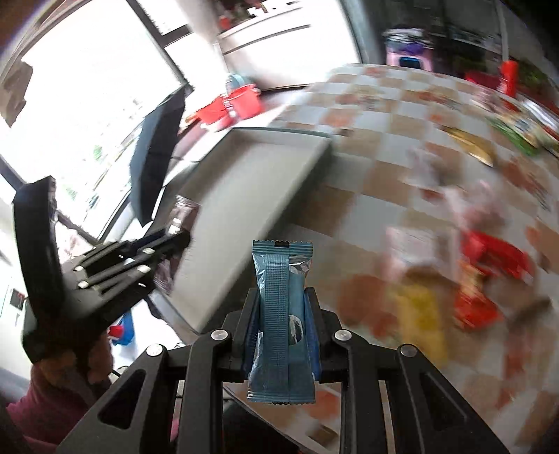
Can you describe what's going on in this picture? A black gripper holds a blue packet over a table with a checked cover, where a grey bin and various colourful packets are lying.
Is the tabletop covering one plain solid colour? No, it's checked.
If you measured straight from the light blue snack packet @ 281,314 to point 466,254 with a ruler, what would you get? In the real scene, the light blue snack packet @ 281,314 and point 466,254 are separated by 180 millimetres, point to point.
